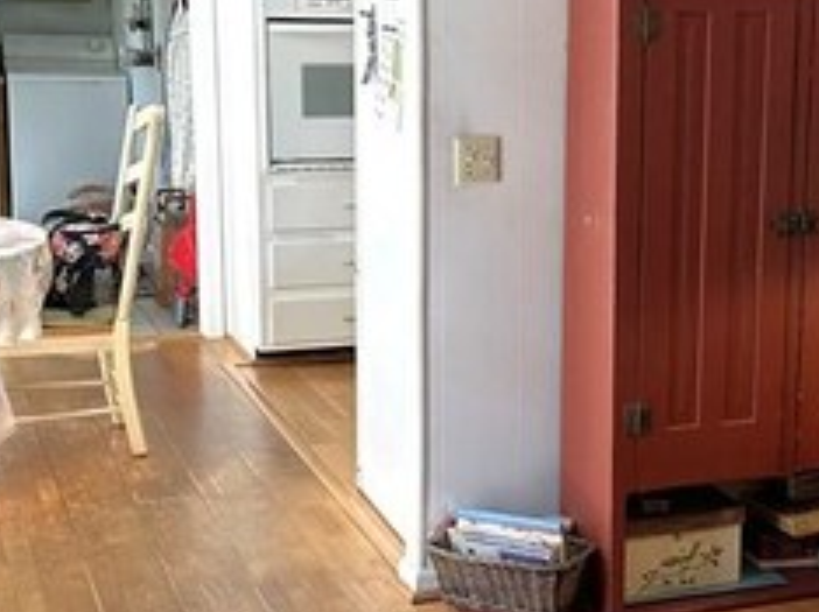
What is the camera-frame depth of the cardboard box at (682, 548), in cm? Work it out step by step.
Edge pixels: (621, 548), (744, 548)
Physical span parallel to the image plane ~ 30.3 cm
Apparent span = 744 - 621 = 123 px
Focal length ~ 1540 px
Depth = focal length * physical span / apparent span = 1540 * 30.3 / 123 = 379.4 cm
